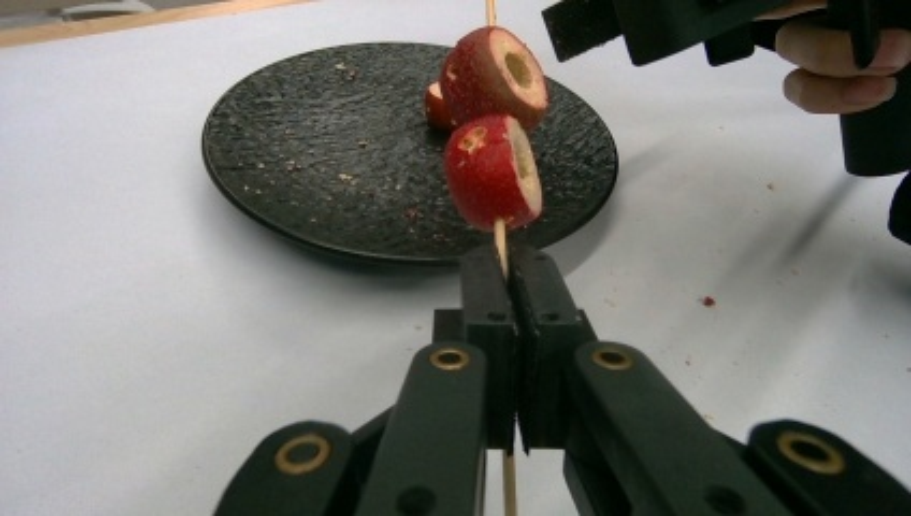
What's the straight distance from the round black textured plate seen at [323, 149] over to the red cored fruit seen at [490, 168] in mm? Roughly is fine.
about 161 millimetres
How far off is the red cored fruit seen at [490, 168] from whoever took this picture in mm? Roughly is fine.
about 101 millimetres
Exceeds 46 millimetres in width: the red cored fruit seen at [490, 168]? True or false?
false
